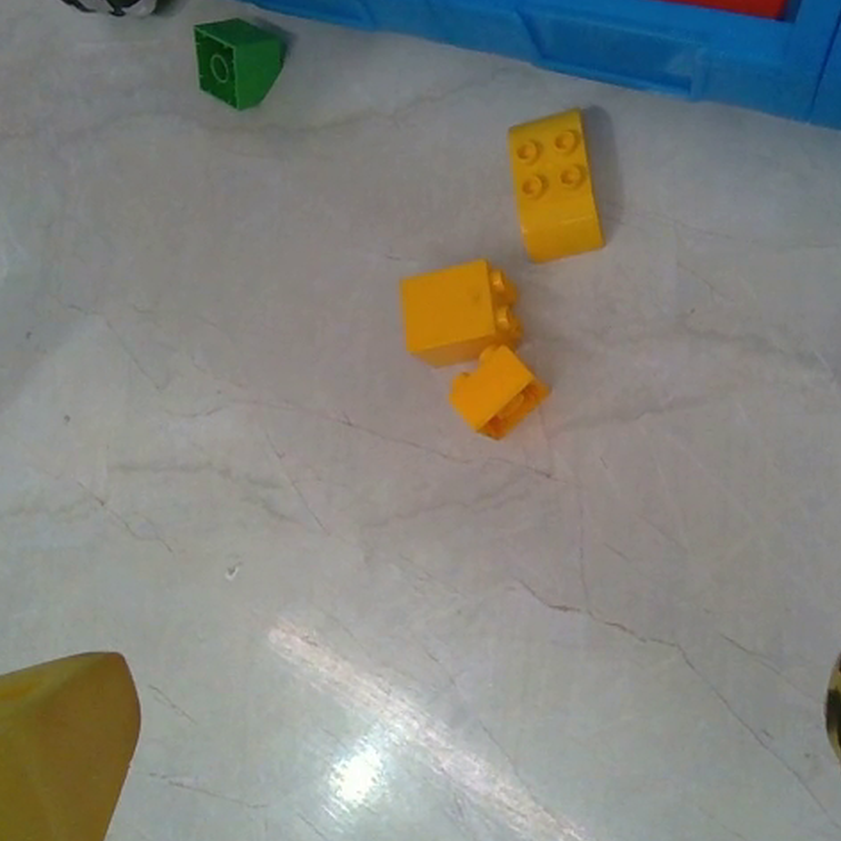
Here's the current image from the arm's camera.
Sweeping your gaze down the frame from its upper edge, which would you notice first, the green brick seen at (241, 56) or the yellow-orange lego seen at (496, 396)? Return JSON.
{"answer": "the green brick"}
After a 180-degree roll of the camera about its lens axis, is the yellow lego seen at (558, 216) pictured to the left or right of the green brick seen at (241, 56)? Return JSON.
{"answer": "left"}
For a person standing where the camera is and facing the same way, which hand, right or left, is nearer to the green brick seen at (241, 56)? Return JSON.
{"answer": "left"}
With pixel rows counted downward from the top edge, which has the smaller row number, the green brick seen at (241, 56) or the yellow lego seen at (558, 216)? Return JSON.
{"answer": "the green brick"}
